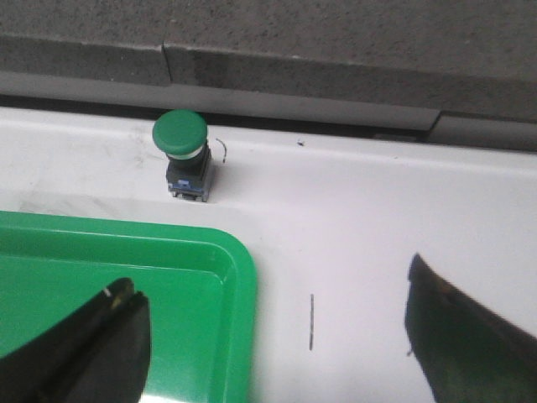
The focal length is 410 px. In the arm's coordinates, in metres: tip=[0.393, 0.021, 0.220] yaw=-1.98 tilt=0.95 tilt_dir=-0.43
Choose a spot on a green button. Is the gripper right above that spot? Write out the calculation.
Green button: at (179, 130)
Going straight down, the gripper lands at: (270, 399)
Error right in the picture: about -0.061 m
Error up in the picture: about 0.155 m
Picture right, in the arm's axes = (cos(yaw), sin(yaw)) = (cos(-1.98), sin(-1.98)) = (-0.398, -0.917)
Picture up, in the arm's axes = (-sin(yaw), cos(yaw)) = (0.917, -0.398)
Move = error right * picture right + error up * picture up = -0.061 * (-0.398, -0.917) + 0.155 * (0.917, -0.398) = (0.166, -0.006) m
Goal = tip + move = (0.393, 0.021) + (0.166, -0.006) = (0.559, 0.015) m
Length of the move = sqrt(0.166^2 + (-0.006)^2) = 0.166 m
Lined up (within 0.02 m)? 0.166 >= 0.02, so no
